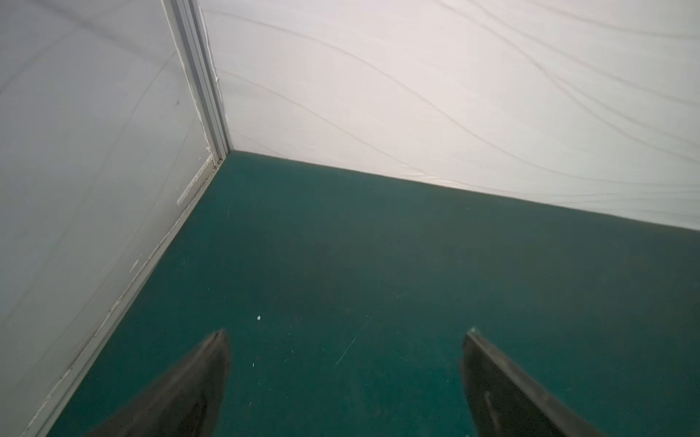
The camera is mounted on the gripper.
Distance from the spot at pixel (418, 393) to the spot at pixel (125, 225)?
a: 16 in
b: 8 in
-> a: 16 in
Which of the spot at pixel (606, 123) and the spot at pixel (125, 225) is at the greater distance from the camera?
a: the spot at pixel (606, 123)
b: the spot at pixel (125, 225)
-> a: the spot at pixel (606, 123)
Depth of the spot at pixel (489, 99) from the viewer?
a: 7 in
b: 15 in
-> b: 15 in
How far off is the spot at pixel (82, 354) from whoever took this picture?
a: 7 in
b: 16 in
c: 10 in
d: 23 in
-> c: 10 in
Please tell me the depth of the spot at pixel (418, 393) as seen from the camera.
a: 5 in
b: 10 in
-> b: 10 in
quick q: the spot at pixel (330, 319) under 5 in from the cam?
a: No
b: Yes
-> a: No
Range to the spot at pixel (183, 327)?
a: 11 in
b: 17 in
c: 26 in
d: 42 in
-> a: 11 in
